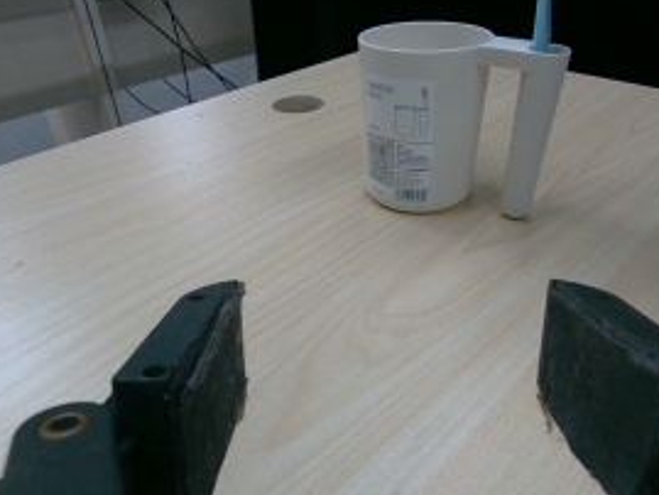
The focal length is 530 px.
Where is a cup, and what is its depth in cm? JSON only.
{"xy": [427, 60], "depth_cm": 26.9}
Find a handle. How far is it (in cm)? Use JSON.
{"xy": [510, 52], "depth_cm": 26.6}
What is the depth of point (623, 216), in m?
0.323
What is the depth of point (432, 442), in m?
0.198
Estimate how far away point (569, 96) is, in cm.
49.0
